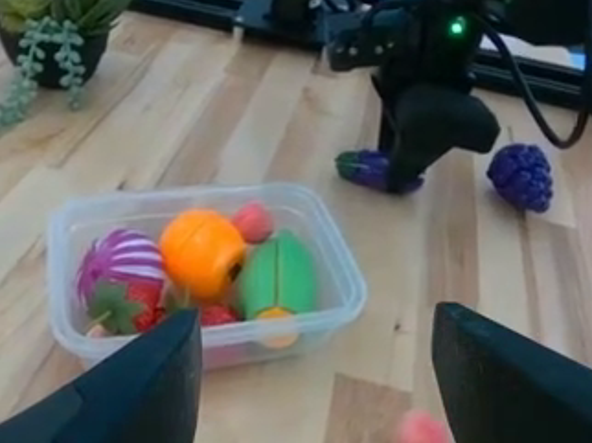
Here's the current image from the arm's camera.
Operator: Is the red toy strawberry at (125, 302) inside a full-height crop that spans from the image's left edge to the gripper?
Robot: Yes
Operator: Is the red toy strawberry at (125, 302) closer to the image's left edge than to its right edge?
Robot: Yes
